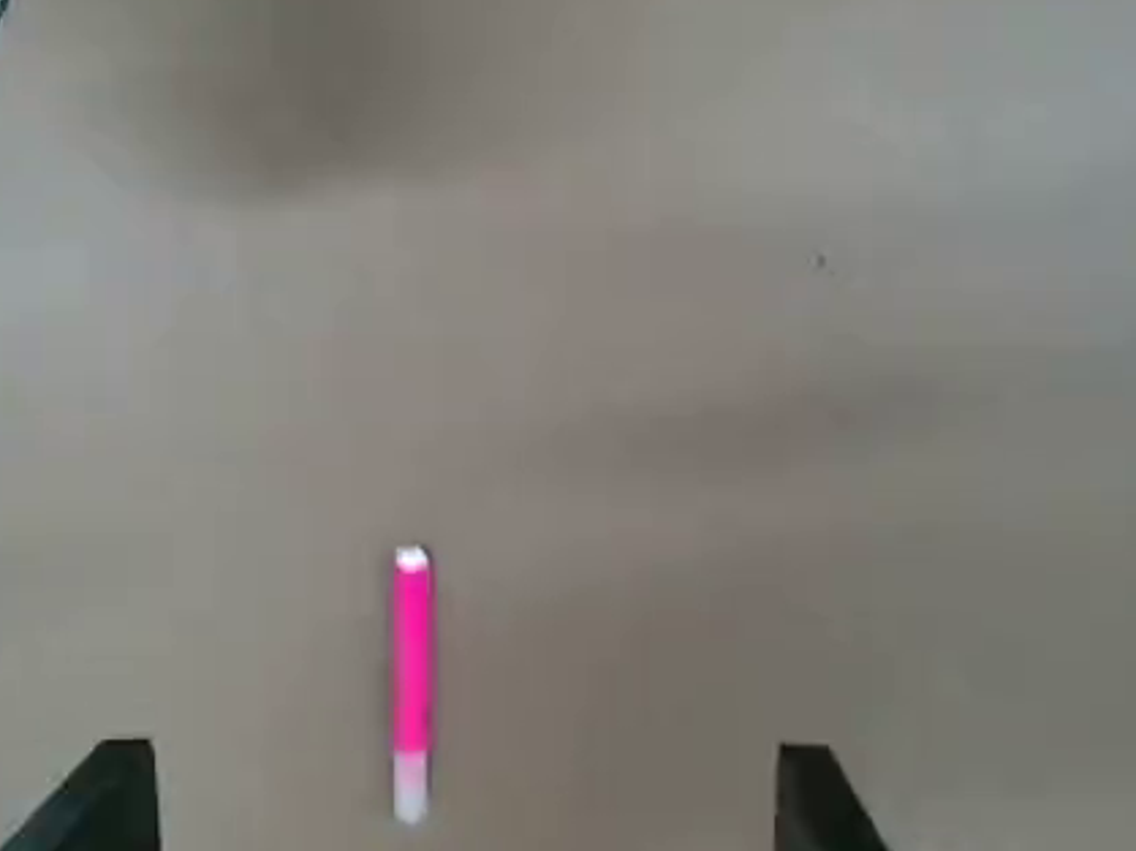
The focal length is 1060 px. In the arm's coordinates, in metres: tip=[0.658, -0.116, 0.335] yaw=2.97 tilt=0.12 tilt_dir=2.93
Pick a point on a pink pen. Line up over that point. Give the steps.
Pink pen: at (411, 678)
Going straight down, the gripper lands at: (439, 433)
Offset right in the image ≈ -0.015 m
Offset up in the image ≈ -0.114 m
Image right, in the arm's axes = (cos(yaw), sin(yaw)) = (cos(2.97), sin(2.97)) = (-0.985, 0.171)
Image up, in the arm's axes = (-sin(yaw), cos(yaw)) = (-0.171, -0.985)
Move = offset right · image right + offset up · image up = -0.015 · (-0.985, 0.171) + (-0.114) · (-0.171, -0.985) = (0.034, 0.110) m
Target = tip + move = (0.658, -0.116) + (0.034, 0.110) = (0.692, -0.006) m
Length of the move = √(0.034² + 0.110²) = 0.115 m
Lined up already (within 0.02 m)? 0.115 ≥ 0.02, so no
